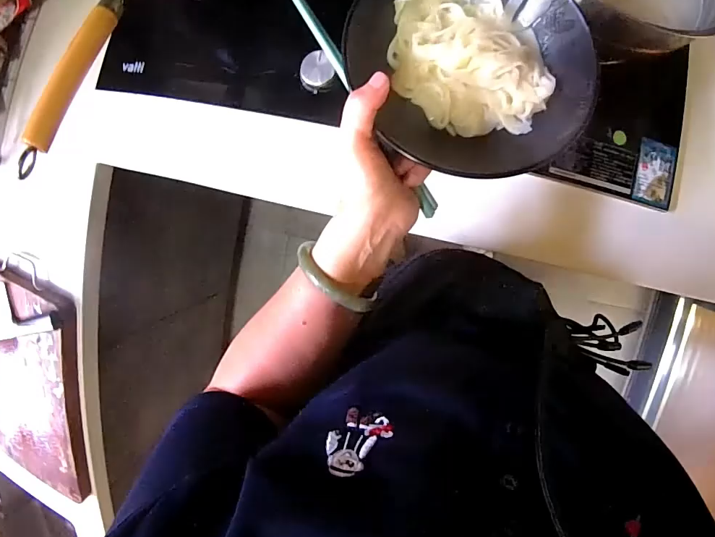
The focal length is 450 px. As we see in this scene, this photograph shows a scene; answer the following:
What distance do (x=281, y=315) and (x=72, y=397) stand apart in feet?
1.746

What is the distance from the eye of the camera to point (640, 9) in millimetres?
344

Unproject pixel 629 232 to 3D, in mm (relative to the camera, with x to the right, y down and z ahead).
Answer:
(329, -41, 469)

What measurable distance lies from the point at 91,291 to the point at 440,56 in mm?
612

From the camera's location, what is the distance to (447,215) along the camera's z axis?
0.516 m

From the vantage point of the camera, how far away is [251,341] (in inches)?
13.32

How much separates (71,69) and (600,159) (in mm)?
565

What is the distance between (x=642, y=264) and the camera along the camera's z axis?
0.472 meters

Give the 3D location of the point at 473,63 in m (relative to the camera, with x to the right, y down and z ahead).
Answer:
(0.083, -0.152, 0.297)

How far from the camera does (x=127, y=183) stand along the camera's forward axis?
65.5cm

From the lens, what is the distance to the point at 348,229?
0.304 m

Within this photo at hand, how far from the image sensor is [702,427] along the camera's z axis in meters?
1.107

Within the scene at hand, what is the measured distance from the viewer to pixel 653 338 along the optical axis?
118.2 cm

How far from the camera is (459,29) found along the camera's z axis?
0.978ft

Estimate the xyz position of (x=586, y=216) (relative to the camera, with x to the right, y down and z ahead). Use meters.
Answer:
(0.269, -0.059, 0.473)
